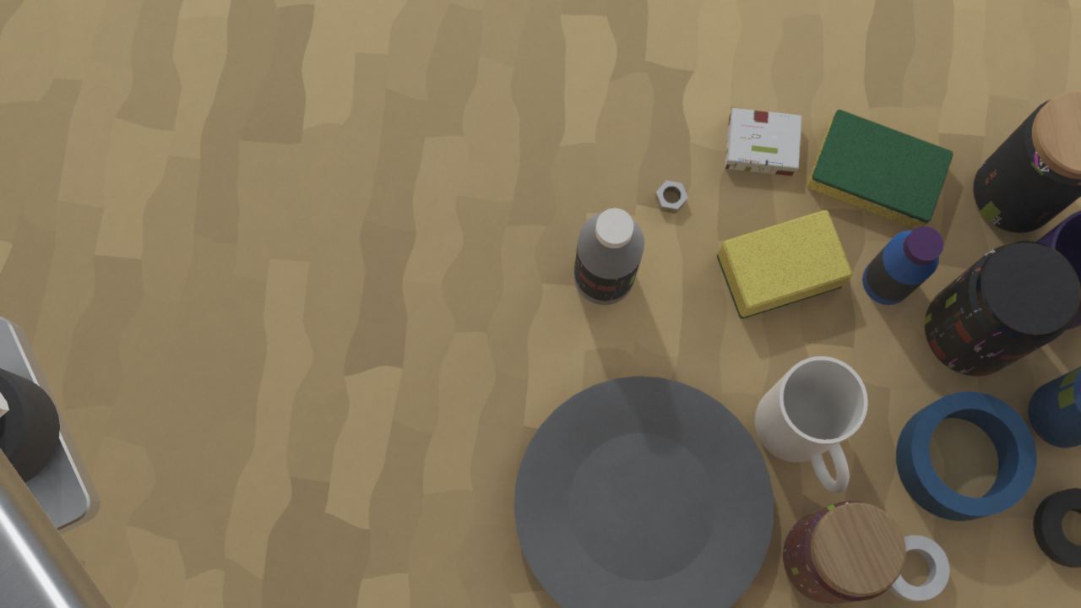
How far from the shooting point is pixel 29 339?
1146 millimetres

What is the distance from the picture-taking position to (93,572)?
1095 mm

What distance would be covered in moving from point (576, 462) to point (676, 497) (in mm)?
93

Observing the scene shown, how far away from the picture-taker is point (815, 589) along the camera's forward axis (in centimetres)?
103.5

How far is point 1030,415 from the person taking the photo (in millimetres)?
1129

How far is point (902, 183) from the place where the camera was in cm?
116.4

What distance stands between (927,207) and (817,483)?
0.271 meters

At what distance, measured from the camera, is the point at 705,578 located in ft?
3.577

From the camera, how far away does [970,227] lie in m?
1.184

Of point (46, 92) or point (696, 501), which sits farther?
point (46, 92)

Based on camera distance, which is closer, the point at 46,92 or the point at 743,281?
the point at 743,281

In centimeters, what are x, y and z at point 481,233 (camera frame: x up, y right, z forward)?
(6.5, -5.4, 117.6)

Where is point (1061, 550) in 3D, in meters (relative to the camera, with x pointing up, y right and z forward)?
(-0.211, 0.446, 1.091)

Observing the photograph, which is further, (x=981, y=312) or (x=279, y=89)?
(x=279, y=89)

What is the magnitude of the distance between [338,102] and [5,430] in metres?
0.589

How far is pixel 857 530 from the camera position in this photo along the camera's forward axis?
0.998 meters

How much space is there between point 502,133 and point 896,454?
1.523ft
